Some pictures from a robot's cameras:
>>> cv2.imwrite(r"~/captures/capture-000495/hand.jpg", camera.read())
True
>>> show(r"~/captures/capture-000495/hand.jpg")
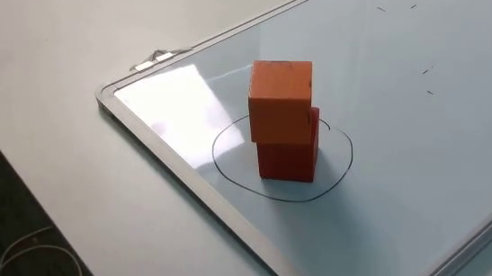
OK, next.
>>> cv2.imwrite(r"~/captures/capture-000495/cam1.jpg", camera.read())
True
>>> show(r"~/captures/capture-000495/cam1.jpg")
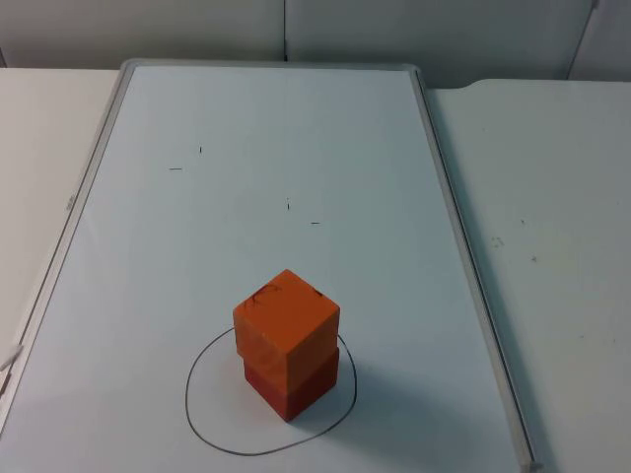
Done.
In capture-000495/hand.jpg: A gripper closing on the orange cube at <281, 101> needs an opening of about 1.9 inches.
